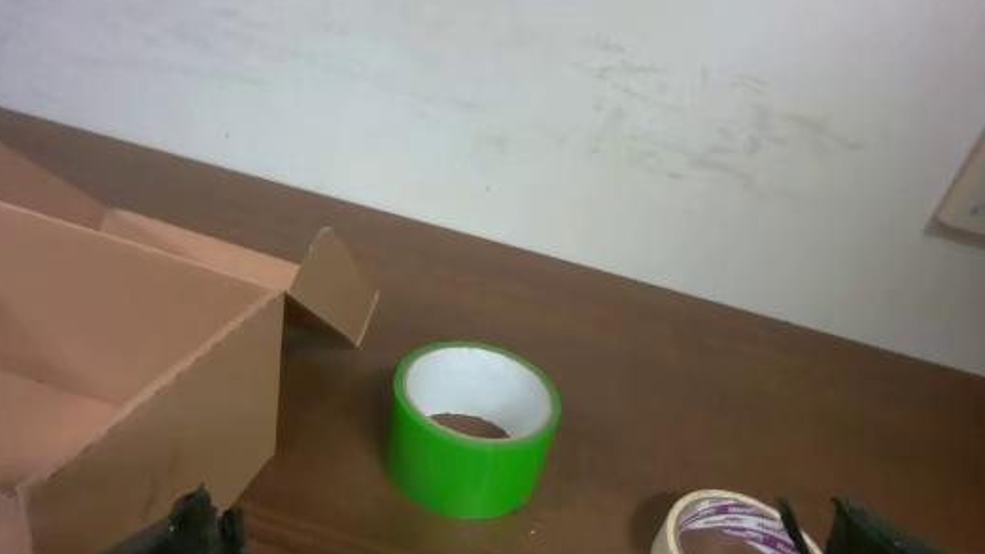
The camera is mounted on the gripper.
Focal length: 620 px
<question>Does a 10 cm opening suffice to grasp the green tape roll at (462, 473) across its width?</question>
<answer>Yes.</answer>
